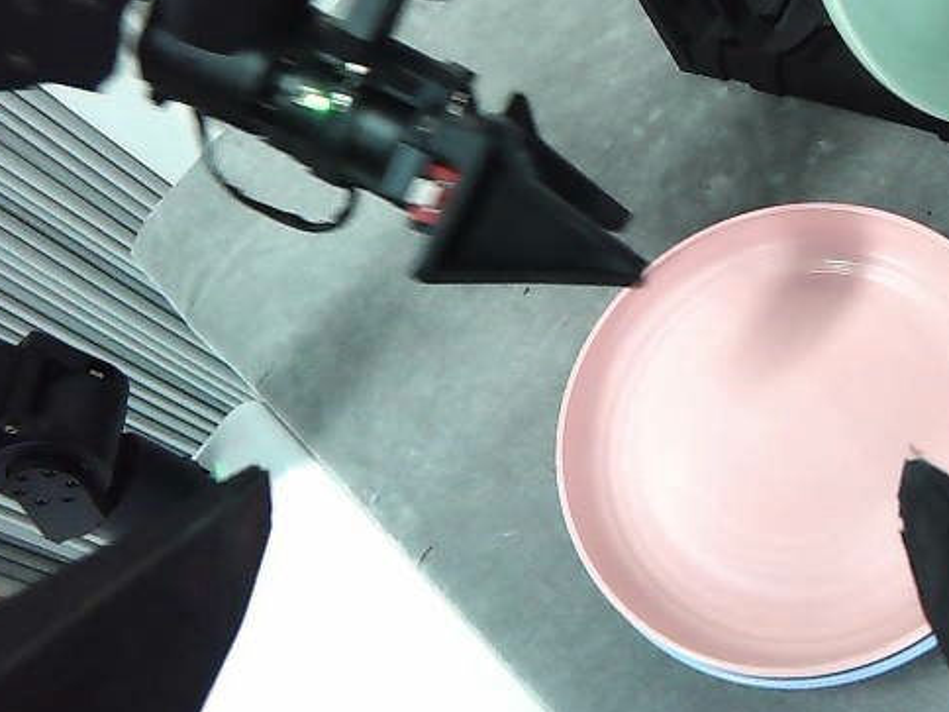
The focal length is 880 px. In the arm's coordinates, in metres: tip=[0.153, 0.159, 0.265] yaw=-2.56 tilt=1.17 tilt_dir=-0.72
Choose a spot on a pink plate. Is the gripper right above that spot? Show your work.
Pink plate: pixel (808, 346)
Where the gripper would land: below the picture
Error right in the picture ≈ -0.022 m
Error up in the picture ≈ 0.183 m
Picture right, in the arm's axes = (cos(yaw), sin(yaw)) = (cos(-2.56), sin(-2.56)) = (-0.836, -0.549)
Picture up, in the arm's axes = (-sin(yaw), cos(yaw)) = (0.549, -0.836)
Move = error right × picture right + error up × picture up = -0.022 × (-0.836, -0.549) + 0.183 × (0.549, -0.836) = (0.119, -0.141) m
New position = tip + move = (0.153, 0.159) + (0.119, -0.141) = (0.272, 0.018) m
Distance to move = √(0.119² + (-0.141)²) = 0.185 m
Lined up (within 0.02 m)? 0.185 ≥ 0.02, so no
